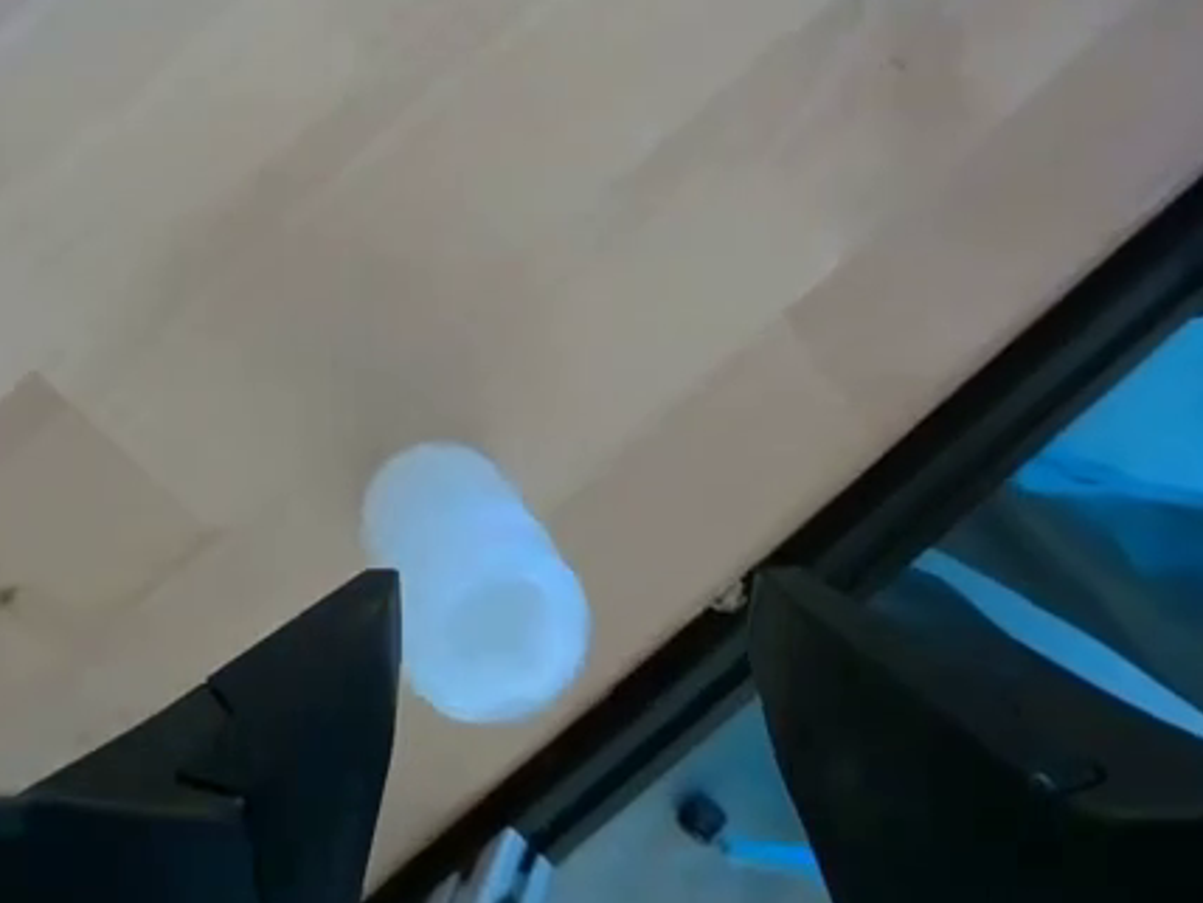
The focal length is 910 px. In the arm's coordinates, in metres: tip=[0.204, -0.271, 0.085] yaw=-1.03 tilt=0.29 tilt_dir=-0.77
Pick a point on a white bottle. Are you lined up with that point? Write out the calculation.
White bottle: at (473, 580)
Where the gripper would land: (413, 430)
Gap right in the image: about -0.003 m
Gap up in the image: about -0.010 m
Image right, in the arm's axes = (cos(yaw), sin(yaw)) = (cos(-1.03), sin(-1.03)) = (0.515, -0.857)
Image up, in the arm's axes = (-sin(yaw), cos(yaw)) = (0.857, 0.515)
Move = gap right * image right + gap up * image up = -0.003 * (0.515, -0.857) + (-0.010) * (0.857, 0.515) = (-0.010, -0.003) m
Goal = tip + move = (0.204, -0.271) + (-0.010, -0.003) = (0.194, -0.274) m
Length of the move = sqrt((-0.010)^2 + (-0.003)^2) = 0.010 m
Lined up (within 0.02 m)? 0.010 < 0.02, so yes
